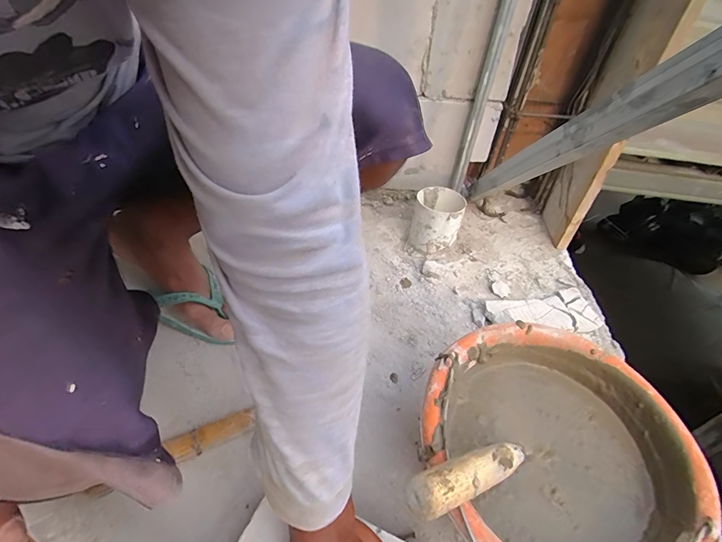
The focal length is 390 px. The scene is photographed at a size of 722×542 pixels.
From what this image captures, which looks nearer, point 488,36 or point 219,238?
point 219,238

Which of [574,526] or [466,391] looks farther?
[466,391]

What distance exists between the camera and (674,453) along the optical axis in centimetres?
36.9

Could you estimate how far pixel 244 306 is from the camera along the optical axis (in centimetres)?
23.3

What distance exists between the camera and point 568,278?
72.5cm

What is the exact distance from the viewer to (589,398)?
16.98 inches

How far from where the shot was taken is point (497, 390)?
17.18 inches

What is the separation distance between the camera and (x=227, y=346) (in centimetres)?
59.7

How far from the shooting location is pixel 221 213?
0.189 m

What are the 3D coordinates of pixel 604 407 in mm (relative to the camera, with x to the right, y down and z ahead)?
(267, 149, 423)

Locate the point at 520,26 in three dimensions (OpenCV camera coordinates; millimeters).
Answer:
(254, -388, 615)

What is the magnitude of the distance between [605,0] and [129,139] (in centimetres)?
67.5

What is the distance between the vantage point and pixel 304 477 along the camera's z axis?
0.901 feet

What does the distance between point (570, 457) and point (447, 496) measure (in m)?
0.192

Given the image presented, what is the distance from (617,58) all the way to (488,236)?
366 mm

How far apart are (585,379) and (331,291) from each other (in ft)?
1.204

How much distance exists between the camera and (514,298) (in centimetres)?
68.2

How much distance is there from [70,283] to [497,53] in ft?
2.194

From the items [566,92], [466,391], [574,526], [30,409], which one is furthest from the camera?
[566,92]

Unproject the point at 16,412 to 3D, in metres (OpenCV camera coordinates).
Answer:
(-0.167, 0.069, 0.188)

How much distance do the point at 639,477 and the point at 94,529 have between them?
0.566m

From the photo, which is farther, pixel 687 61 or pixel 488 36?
pixel 488 36

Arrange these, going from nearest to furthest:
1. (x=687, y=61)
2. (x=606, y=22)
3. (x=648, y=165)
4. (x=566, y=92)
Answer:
(x=687, y=61) < (x=606, y=22) < (x=566, y=92) < (x=648, y=165)
